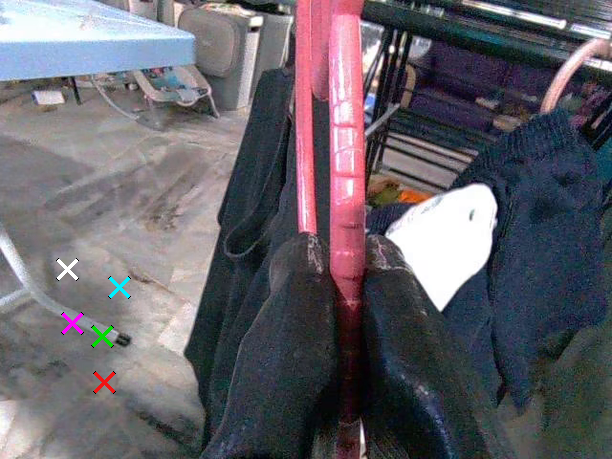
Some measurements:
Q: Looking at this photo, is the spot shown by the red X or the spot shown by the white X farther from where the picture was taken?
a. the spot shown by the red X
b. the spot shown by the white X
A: b. the spot shown by the white X
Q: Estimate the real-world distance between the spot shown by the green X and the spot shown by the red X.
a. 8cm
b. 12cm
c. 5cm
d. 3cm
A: b. 12cm
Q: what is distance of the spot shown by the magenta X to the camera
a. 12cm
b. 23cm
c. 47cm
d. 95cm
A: d. 95cm
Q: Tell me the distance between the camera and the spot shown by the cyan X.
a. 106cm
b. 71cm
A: a. 106cm
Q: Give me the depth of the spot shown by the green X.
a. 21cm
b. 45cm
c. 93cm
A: c. 93cm
